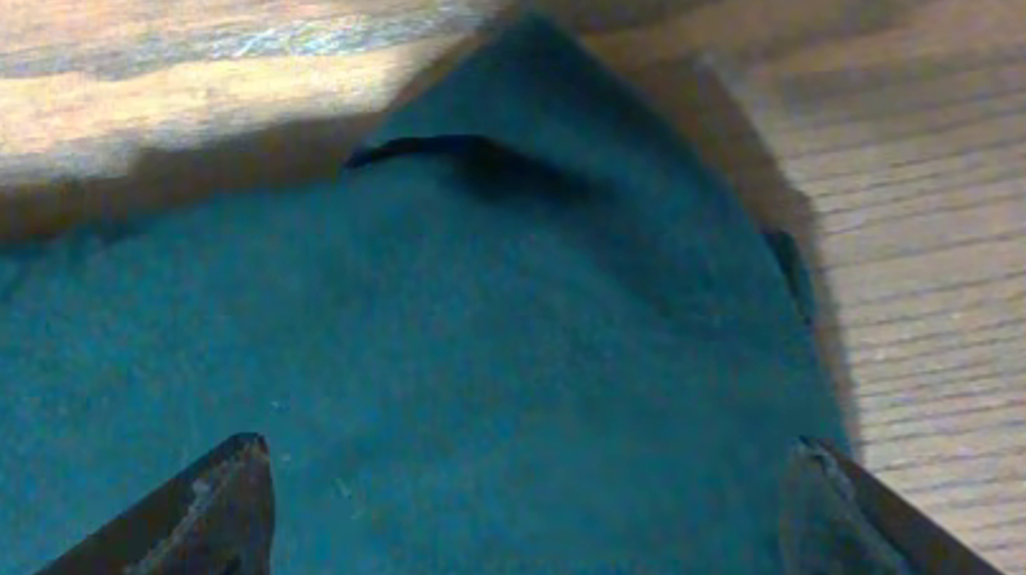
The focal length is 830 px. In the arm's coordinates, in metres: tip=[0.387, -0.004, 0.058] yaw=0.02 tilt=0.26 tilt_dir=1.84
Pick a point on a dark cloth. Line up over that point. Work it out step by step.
Dark cloth: at (497, 319)
Spot straight below the gripper: (550, 329)
Error right in the picture ≈ -0.010 m
Error up in the picture ≈ 0.001 m
Picture right, in the arm's axes = (cos(yaw), sin(yaw)) = (cos(0.02), sin(0.02)) = (1.000, 0.020)
Picture up, in the arm's axes = (-sin(yaw), cos(yaw)) = (-0.020, 1.000)
Move = error right × picture right + error up × picture up = -0.010 × (1.000, 0.020) + 0.001 × (-0.020, 1.000) = (-0.010, 0.001) m
Target = tip + move = (0.387, -0.004) + (-0.010, 0.001) = (0.377, -0.003) m
Distance to move = √((-0.010)² + 0.001²) = 0.010 m
Lined up before moving (within 0.02 m)? 0.010 < 0.02, so yes
